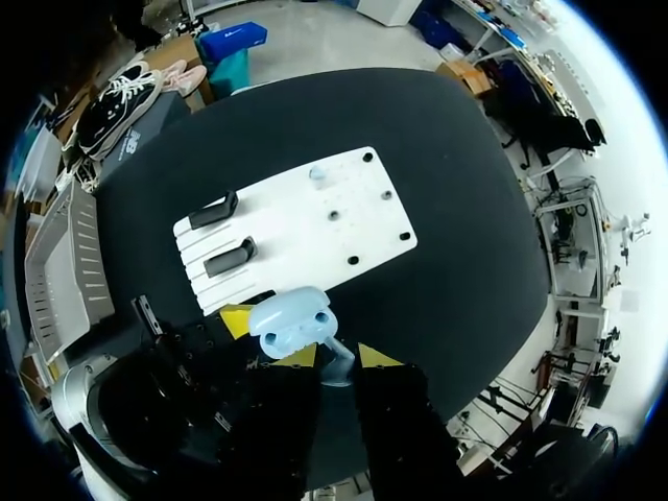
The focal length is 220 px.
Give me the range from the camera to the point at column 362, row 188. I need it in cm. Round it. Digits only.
28
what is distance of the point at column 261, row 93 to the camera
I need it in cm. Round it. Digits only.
26
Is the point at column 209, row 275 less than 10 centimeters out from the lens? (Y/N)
N
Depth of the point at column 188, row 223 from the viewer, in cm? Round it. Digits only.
23
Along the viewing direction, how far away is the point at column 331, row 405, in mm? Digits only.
271
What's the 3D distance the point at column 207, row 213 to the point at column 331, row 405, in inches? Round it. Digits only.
12
